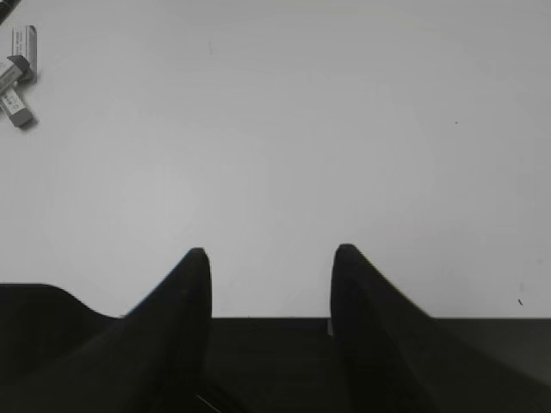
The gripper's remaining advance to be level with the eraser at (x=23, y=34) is 31 centimeters.
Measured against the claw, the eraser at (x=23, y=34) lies left.
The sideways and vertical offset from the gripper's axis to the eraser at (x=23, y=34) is 22 centimeters left and 4 centimeters up.
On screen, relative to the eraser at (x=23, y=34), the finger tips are lower.
